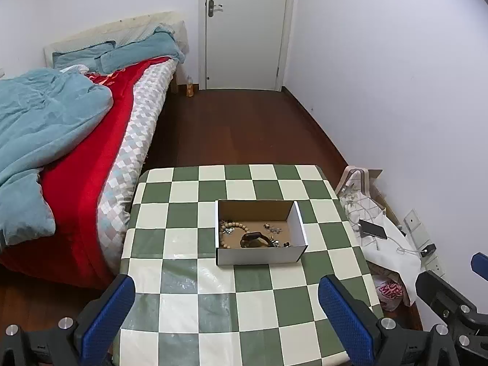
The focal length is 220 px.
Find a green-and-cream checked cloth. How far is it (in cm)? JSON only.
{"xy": [204, 325], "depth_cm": 35.5}
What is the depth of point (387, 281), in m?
0.662
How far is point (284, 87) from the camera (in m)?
2.099
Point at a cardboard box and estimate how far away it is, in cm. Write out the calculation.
Pixel: (282, 214)
Edges: (259, 200), (261, 264)
Apparent size = √((261 − 259)² + (264 − 200)²) = 64 px
True size ≈ 13.3 cm
Distance from the camera = focal length × true size / apparent size = 220 × 13.3 / 64 = 45.7 cm
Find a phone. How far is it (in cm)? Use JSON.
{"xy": [368, 228], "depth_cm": 77.6}
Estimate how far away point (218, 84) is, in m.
2.073
